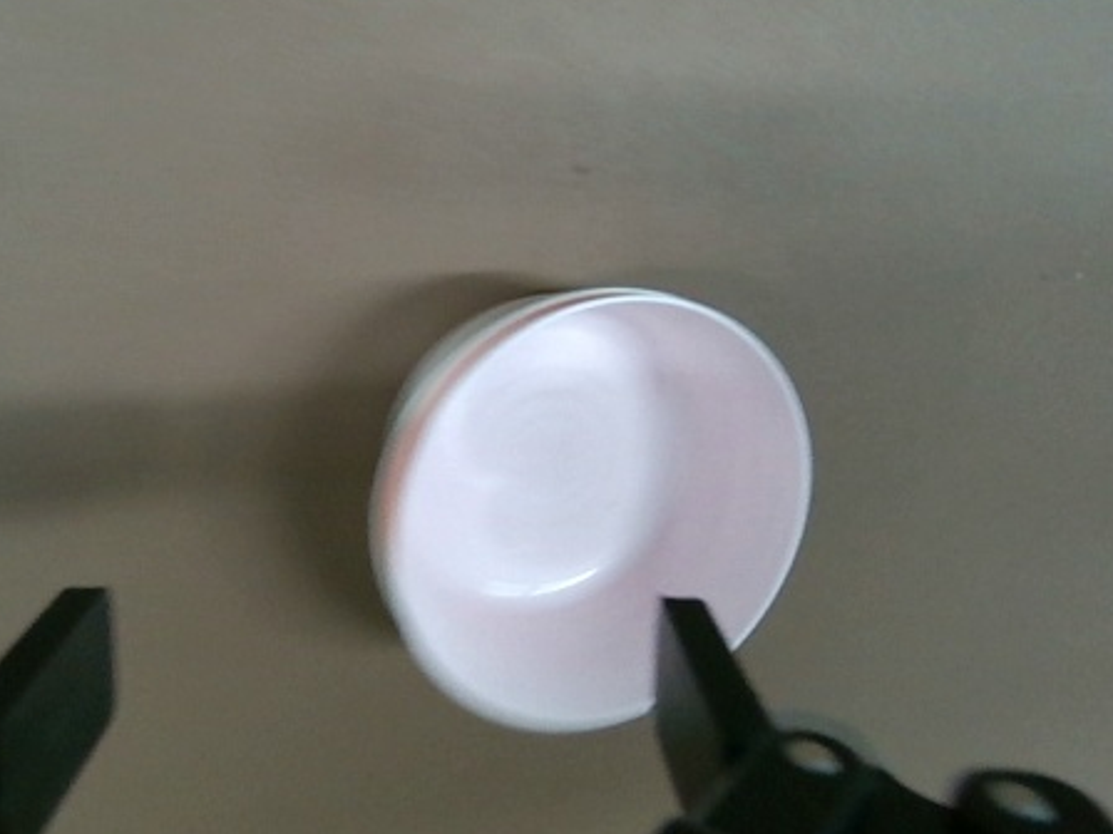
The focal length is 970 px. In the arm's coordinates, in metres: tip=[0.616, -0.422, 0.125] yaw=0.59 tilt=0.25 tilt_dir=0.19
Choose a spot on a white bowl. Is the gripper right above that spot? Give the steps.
White bowl: pixel (443, 373)
Going straight down, the gripper lands at: (315, 438)
Error right in the image ~ 0.031 m
Error up in the image ~ 0.025 m
Image right, in the arm's axes = (cos(yaw), sin(yaw)) = (cos(0.59), sin(0.59)) = (0.831, 0.556)
Image up, in the arm's axes = (-sin(yaw), cos(yaw)) = (-0.556, 0.831)
Move = error right * image right + error up * image up = 0.031 * (0.831, 0.556) + 0.025 * (-0.556, 0.831) = (0.012, 0.038) m
Goal = tip + move = (0.616, -0.422) + (0.012, 0.038) = (0.628, -0.384) m
Length of the move = sqrt(0.012**2 + 0.038**2) = 0.040 m
Lined up (within 0.02 m)? 0.040 >= 0.02, so no
